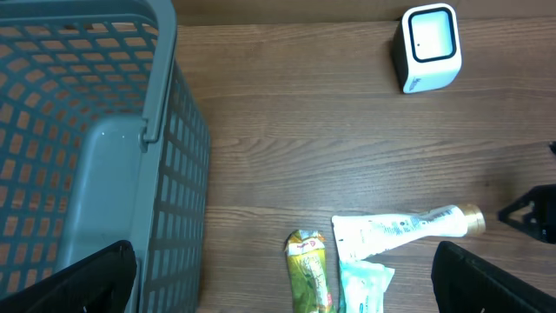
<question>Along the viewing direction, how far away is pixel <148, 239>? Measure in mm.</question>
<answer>approximately 210 millimeters</answer>
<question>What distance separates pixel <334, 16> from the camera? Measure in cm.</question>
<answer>approximately 56.5 centimeters</answer>
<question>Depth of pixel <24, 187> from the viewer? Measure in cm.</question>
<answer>approximately 38.5 centimeters</answer>
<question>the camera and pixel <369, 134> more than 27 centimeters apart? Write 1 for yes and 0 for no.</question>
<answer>1</answer>
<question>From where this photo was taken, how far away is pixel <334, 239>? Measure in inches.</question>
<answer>approximately 18.1 inches</answer>
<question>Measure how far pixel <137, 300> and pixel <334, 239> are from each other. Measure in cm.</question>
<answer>approximately 32.0 centimeters</answer>
